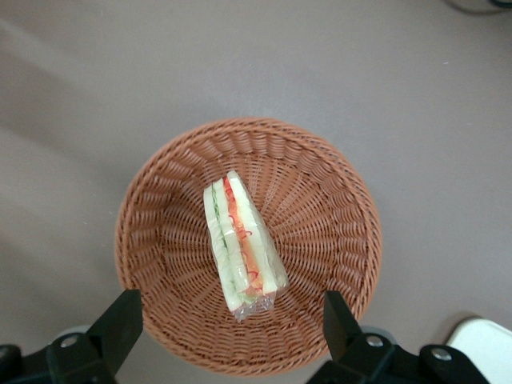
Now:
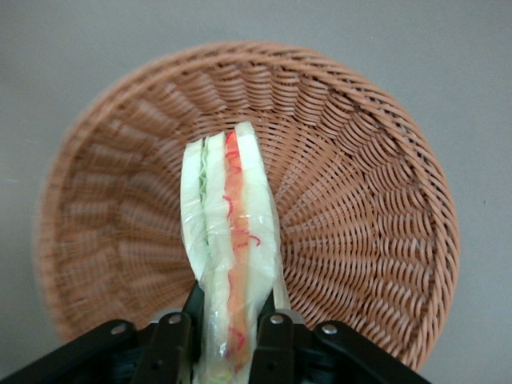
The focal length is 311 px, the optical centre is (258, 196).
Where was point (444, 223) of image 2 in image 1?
[367, 210]
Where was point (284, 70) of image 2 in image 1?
[255, 132]
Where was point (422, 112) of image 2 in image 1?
[352, 137]
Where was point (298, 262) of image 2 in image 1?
[284, 248]
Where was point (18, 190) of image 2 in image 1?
[90, 229]
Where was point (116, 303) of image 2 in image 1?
[168, 294]
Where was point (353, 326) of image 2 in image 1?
[328, 286]
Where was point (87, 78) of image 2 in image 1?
[127, 147]
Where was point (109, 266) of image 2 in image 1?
[161, 269]
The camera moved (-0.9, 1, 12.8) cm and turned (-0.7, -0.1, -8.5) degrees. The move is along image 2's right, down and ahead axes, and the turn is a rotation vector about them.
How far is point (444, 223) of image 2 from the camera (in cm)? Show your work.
Match in image 1: (367, 210)
Lens distortion: small
Corrected for the turn = (367, 210) rotated by (0.7, 0.1, 8.5) degrees = (365, 222)
Disparity in x = 365 - 444 = -79 px
Pixels from centre = 365 - 258 = 107 px
Depth = (focal length * move right - pixels from centre * move ahead) / disparity = (311 * (-0.9) - 107 * 12.8) / (-79) = (-279.9 - 1369.6) / (-79) = -1649.5 / (-79) = 20.9 cm
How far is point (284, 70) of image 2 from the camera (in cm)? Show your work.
Match in image 1: (255, 132)
Lens distortion: small
Corrected for the turn = (255, 132) rotated by (0.7, 0.1, 8.5) degrees = (265, 128)
Disparity in y = 128 - 70 = 58 px
Pixels from centre = 128 - 196 = -68 px
Depth = (focal length * move down - pixels from centre * move ahead) / disparity = (311 * 1 - (-68) * 12.8) / 58 = (311 - (-870.4)) / 58 = 1181.4 / 58 = 20.4 cm
